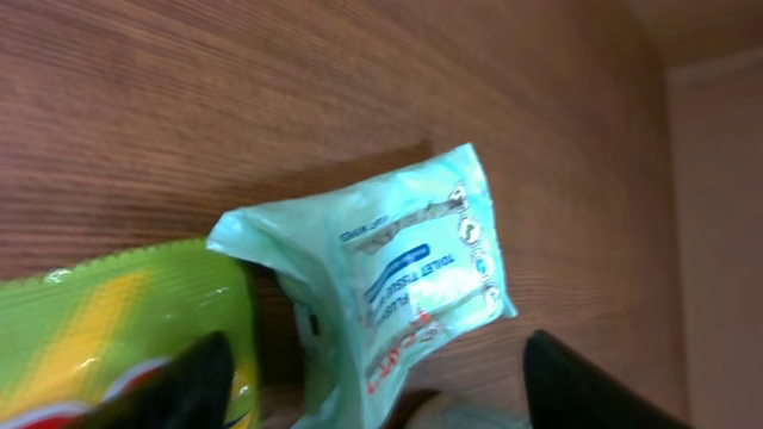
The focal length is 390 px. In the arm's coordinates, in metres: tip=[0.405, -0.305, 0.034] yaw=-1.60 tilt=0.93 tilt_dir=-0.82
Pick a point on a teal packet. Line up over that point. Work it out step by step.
Teal packet: at (379, 249)
Spot straight below the gripper: (280, 330)
Error right in the picture ≈ 0.017 m
Error up in the picture ≈ 0.027 m
Picture right, in the arm's axes = (cos(yaw), sin(yaw)) = (cos(-1.60), sin(-1.60)) = (-0.029, -1.000)
Picture up, in the arm's axes = (-sin(yaw), cos(yaw)) = (1.000, -0.029)
Move = error right × picture right + error up × picture up = 0.017 × (-0.029, -1.000) + 0.027 × (1.000, -0.029) = (0.027, -0.018) m
Target = tip + move = (0.405, -0.305) + (0.027, -0.018) = (0.432, -0.323) m
Distance to move = √(0.027² + (-0.018)²) = 0.032 m
Lined up before the move (within 0.02 m)? 0.032 ≥ 0.02, so no
